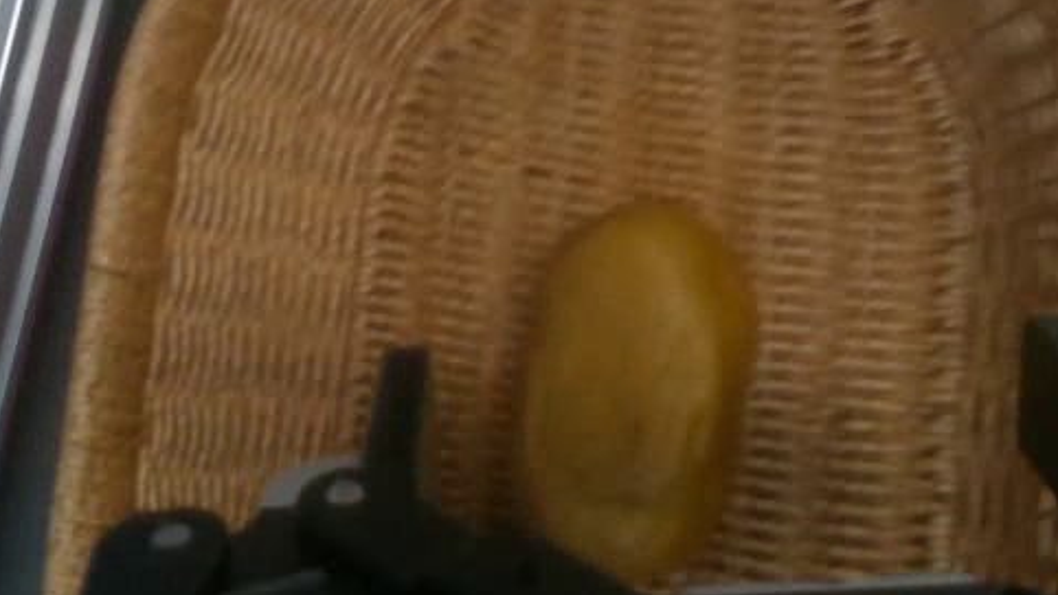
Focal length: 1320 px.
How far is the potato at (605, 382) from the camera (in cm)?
33.8
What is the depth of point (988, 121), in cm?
33.1
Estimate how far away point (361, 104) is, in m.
0.384
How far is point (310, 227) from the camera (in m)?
0.380
